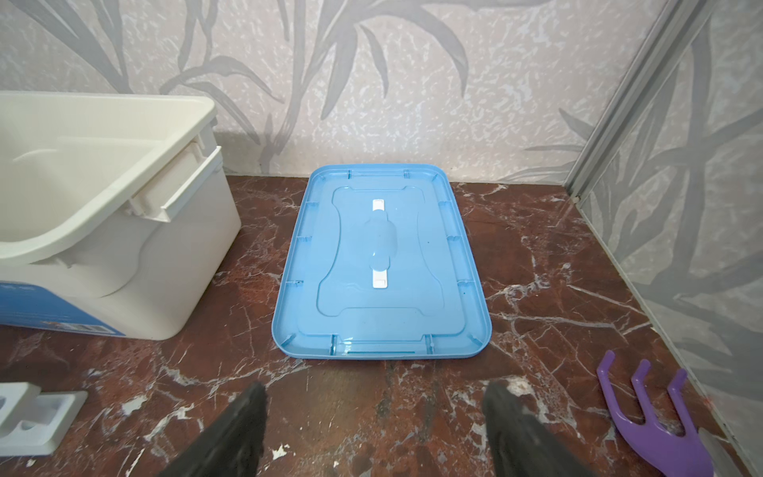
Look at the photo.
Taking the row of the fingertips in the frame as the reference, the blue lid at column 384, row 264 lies above it.
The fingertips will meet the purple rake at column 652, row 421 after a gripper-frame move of 26.1cm right, 16.3cm down and 8.6cm forward.
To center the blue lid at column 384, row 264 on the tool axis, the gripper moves 2.0cm right and 10.6cm down.
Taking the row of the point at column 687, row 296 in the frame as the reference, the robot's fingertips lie below it.
